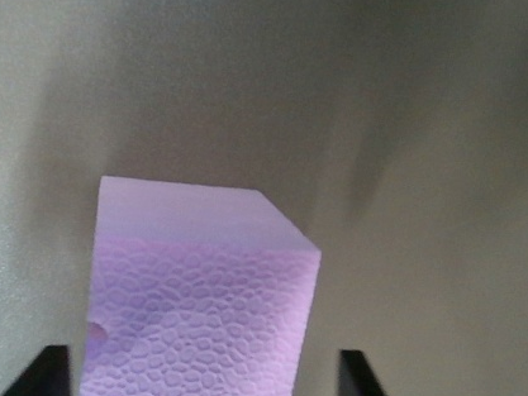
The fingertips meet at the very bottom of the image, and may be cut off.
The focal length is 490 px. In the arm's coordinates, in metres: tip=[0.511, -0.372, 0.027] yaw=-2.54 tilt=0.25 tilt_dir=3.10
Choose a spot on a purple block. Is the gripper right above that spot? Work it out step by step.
Purple block: pixel (204, 275)
Spot straight below the gripper: (204, 378)
Offset right in the picture ≈ -0.002 m
Offset up in the picture ≈ 0.049 m
Picture right, in the arm's axes = (cos(yaw), sin(yaw)) = (cos(-2.54), sin(-2.54)) = (-0.824, -0.566)
Picture up, in the arm's axes = (-sin(yaw), cos(yaw)) = (0.566, -0.824)
Move = offset right × picture right + offset up × picture up = -0.002 × (-0.824, -0.566) + 0.049 × (0.566, -0.824) = (0.029, -0.039) m
New position = tip + move = (0.511, -0.372) + (0.029, -0.039) = (0.540, -0.411) m
Distance to move = √(0.029² + (-0.039)²) = 0.049 m
Lined up (within 0.02 m)? 0.049 ≥ 0.02, so no
